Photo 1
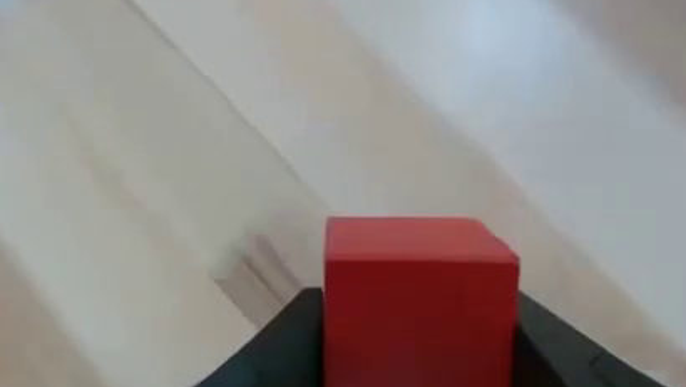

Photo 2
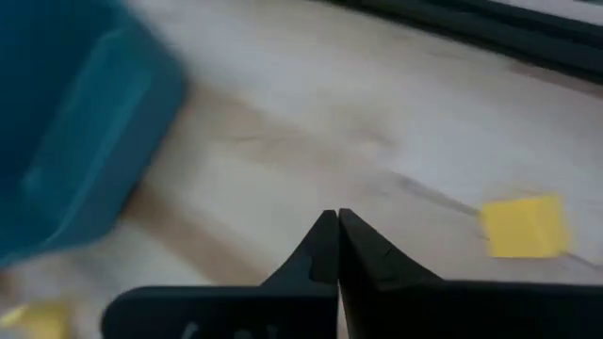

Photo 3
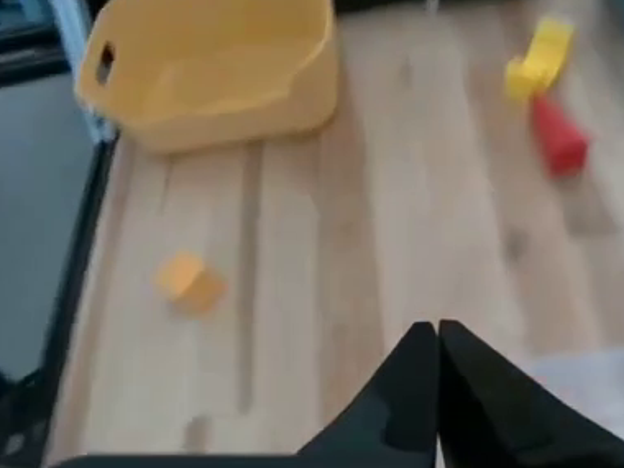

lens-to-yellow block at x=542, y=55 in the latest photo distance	41.4 cm
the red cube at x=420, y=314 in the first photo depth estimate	8.6 cm
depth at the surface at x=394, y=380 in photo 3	7.5 cm
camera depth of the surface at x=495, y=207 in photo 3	37.5 cm
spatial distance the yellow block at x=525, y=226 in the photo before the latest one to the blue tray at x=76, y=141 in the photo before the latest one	36.2 cm
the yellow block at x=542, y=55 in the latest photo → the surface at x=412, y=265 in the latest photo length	20.8 cm
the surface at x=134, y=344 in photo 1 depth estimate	17.8 cm
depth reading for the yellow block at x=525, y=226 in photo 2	17.3 cm
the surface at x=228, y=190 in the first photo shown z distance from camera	17.4 cm
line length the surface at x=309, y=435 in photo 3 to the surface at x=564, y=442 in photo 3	29.2 cm
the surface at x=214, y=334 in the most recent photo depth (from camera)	38.5 cm
